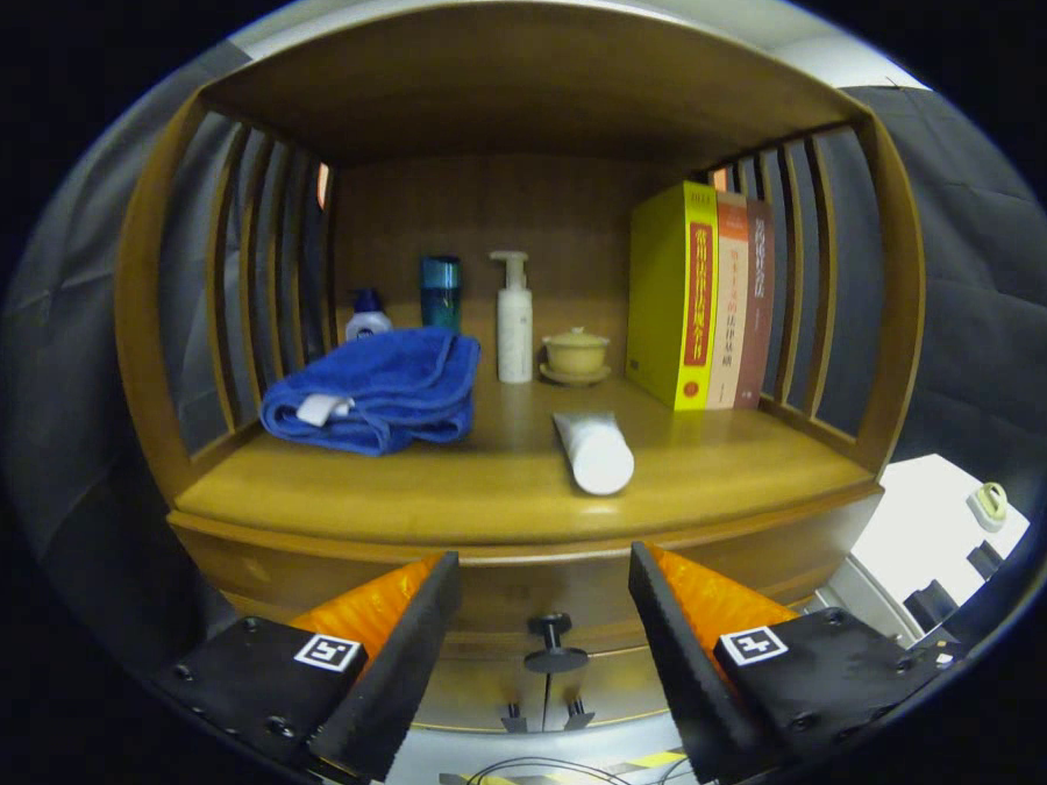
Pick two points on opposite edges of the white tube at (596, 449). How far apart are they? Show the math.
Real size ≈ 4.0 cm
Edge pixels: (564, 460), (625, 441)
Size in the image = √((625 - 564)² + (460 - 441)²) = 64 px
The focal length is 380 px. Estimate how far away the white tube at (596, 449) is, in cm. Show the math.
Depth = focal length × real size / size in the image = 380 × 4.0 / 64 = 23.8 cm
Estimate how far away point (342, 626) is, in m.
0.08
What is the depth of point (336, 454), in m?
0.27
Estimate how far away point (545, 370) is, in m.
0.48
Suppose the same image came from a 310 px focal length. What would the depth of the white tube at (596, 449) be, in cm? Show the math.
Depth = focal length × real size / size in the image = 310 × 4.0 / 64 = 19.4 cm
